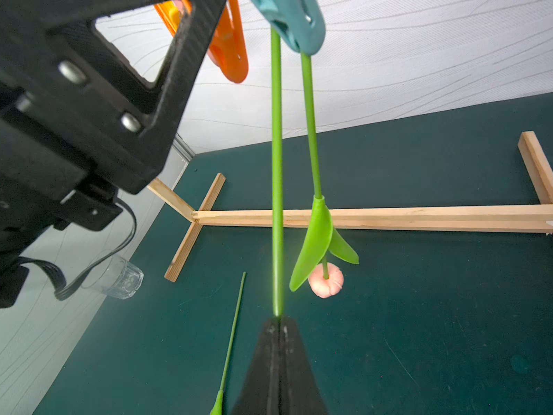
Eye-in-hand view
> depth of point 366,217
13.9 in
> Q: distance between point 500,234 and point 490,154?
5.3 in
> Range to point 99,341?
19.4 in
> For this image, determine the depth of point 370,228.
14.6 in
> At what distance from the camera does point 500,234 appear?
11.8 in
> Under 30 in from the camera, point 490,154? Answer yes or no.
Yes
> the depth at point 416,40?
15.6 in
